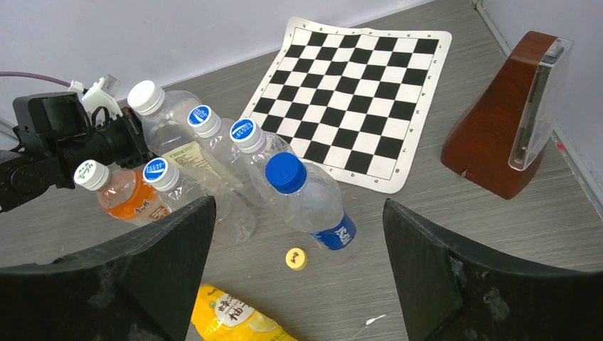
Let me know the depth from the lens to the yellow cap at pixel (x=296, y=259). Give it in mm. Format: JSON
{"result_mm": 435}

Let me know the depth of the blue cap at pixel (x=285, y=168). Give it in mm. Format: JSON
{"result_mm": 242}

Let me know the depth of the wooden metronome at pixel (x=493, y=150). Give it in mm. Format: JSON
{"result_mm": 358}

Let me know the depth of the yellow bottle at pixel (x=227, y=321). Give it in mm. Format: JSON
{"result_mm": 380}

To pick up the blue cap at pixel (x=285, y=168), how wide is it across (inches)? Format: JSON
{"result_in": 1.3}

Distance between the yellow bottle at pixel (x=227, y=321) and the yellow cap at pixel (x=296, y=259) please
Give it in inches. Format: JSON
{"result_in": 4.7}

